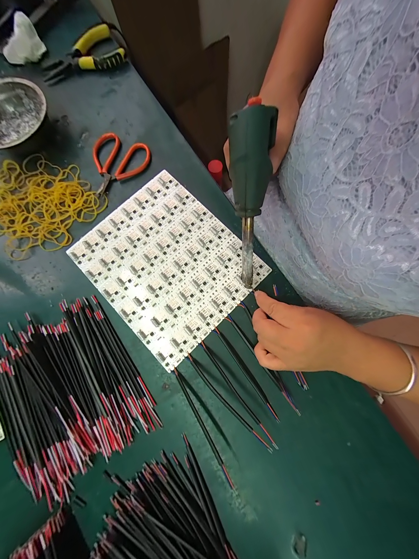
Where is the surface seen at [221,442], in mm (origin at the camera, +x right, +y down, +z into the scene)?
(15, 206, 229)

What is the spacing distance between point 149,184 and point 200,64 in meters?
0.633

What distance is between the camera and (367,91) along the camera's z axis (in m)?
0.141

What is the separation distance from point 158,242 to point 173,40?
2.383 ft

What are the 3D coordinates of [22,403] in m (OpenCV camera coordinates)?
(-0.240, 0.159, 0.232)

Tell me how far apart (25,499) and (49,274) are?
285mm

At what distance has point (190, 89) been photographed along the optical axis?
2.141ft

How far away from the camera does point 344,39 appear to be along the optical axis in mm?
144

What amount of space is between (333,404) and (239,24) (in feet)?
3.417

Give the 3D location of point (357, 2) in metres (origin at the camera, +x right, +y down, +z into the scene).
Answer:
(0.110, -0.207, 0.135)

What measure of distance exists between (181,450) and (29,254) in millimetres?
353

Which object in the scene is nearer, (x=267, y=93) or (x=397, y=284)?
(x=397, y=284)

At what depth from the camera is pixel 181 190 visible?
29.3cm

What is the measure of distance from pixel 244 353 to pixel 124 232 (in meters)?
0.253

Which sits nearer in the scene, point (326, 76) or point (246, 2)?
point (326, 76)

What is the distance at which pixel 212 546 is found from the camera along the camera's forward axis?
0.205 m

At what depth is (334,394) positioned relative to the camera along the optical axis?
0.233 meters

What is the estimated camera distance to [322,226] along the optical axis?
0.595ft

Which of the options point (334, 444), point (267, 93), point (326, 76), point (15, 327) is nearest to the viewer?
point (326, 76)

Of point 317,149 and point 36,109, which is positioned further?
point 36,109

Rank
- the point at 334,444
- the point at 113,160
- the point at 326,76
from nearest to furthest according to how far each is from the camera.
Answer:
1. the point at 326,76
2. the point at 334,444
3. the point at 113,160

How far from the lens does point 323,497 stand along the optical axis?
21.7cm

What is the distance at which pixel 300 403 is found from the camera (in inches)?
9.25
